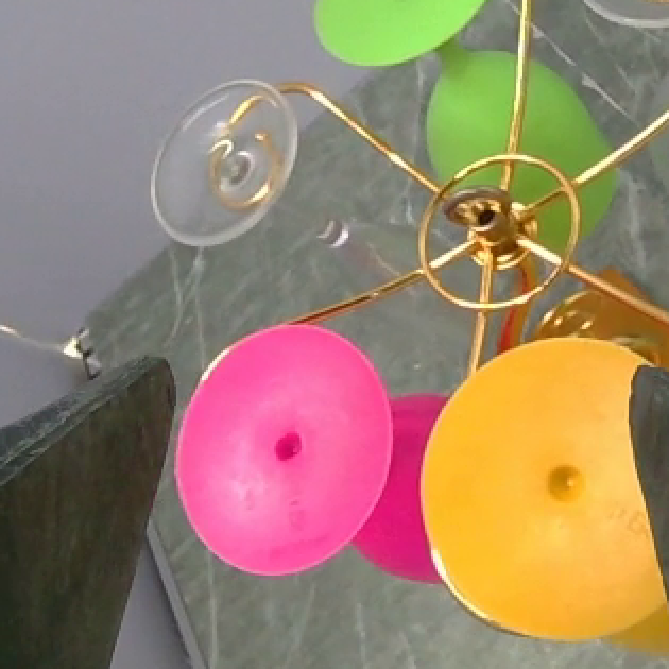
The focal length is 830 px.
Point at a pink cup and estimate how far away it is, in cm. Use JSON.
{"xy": [287, 427], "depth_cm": 25.7}
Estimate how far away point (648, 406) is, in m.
0.138
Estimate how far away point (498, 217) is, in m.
0.264
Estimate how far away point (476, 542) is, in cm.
21.3
